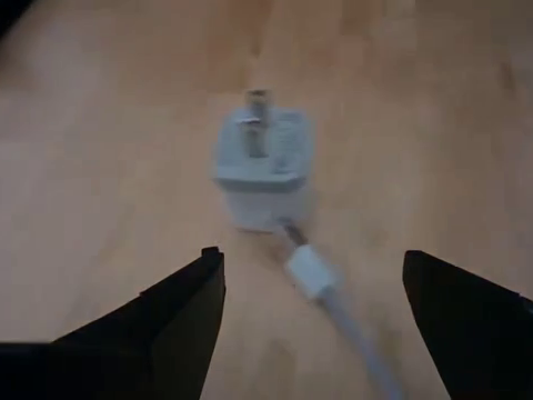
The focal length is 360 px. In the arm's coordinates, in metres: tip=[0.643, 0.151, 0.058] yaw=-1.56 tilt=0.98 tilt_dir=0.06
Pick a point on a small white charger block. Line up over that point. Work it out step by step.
Small white charger block: pixel (263, 148)
Where the gripper would land: (313, 297)
Gap right in the image ≈ -0.015 m
Gap up in the image ≈ 0.033 m
Image right, in the arm's axes = (cos(yaw), sin(yaw)) = (cos(-1.56), sin(-1.56)) = (0.011, -1.000)
Image up, in the arm's axes = (-sin(yaw), cos(yaw)) = (1.000, 0.011)
Move = gap right × image right + gap up × image up = -0.015 × (0.011, -1.000) + 0.033 × (1.000, 0.011) = (0.033, 0.015) m
New position = tip + move = (0.643, 0.151) + (0.033, 0.015) = (0.676, 0.166) m
Distance to move = √(0.033² + 0.015²) = 0.036 m
Already lined up (within 0.02 m)? 0.036 ≥ 0.02, so no
